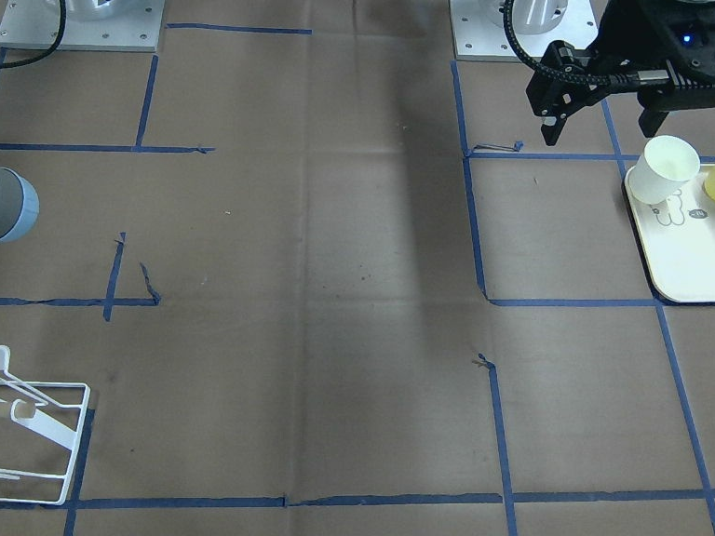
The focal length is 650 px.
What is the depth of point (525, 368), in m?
0.826
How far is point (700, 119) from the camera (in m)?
1.037
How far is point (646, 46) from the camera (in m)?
0.454
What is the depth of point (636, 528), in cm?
73.9
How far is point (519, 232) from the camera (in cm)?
91.9
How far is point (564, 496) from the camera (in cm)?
75.1
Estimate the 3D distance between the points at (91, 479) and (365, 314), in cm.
37.4
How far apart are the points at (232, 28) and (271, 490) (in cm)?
72.2
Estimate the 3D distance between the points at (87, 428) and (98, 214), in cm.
29.0
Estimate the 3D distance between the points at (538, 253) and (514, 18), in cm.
41.8
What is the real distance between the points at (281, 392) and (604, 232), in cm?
50.7
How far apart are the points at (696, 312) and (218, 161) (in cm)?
69.9
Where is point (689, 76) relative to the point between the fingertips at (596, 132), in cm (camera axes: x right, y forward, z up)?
-0.8, -17.9, 1.5
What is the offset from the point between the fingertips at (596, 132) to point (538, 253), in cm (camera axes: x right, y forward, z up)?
3.9, 32.3, -13.2
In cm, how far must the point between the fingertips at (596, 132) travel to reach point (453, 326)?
35.6
